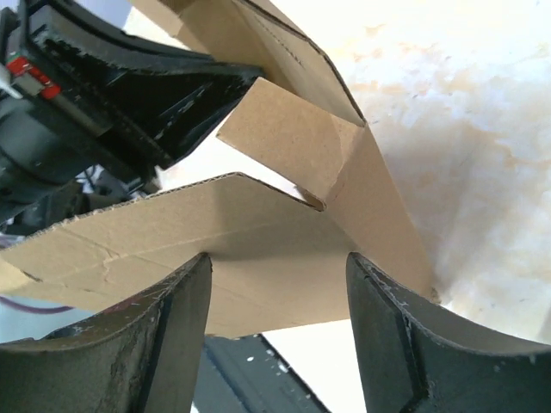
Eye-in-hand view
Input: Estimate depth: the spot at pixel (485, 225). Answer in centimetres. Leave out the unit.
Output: 26.6
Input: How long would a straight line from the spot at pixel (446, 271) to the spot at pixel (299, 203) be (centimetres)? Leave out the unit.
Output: 19.9
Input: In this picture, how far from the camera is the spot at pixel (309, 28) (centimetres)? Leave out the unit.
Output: 39.3
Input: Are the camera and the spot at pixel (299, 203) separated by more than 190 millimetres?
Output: Nope
